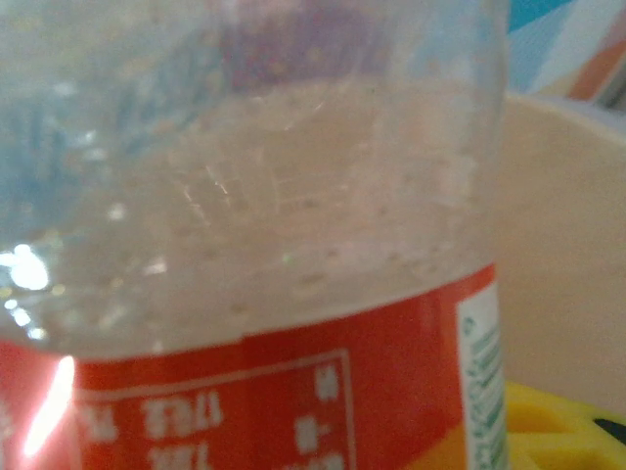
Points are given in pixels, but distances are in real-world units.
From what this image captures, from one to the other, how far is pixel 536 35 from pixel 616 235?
19.9 cm

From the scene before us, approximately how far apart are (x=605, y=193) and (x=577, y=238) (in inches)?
1.01

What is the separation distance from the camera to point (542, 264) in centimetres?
18.8

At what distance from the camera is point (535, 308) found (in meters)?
0.203

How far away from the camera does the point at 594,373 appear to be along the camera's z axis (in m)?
0.180

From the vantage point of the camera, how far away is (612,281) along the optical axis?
16.1 centimetres

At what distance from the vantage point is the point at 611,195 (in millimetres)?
147

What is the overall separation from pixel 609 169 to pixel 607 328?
0.242 ft

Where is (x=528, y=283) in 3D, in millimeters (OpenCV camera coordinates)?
(116, 25, 200)

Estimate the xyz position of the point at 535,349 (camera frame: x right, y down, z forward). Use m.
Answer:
(0.126, 0.062, 0.210)

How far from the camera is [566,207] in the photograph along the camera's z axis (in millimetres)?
164

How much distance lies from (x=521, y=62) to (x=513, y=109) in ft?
0.605

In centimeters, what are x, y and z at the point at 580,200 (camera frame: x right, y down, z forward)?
(11.3, -1.5, 15.8)

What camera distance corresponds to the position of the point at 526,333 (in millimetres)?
213

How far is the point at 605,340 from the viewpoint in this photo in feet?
0.563

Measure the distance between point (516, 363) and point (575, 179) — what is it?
0.121m

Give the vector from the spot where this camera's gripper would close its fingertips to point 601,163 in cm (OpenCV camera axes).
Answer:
(11.1, -6.3, 5.1)

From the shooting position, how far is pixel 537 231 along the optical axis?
181 millimetres

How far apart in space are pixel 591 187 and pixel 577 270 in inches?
1.69
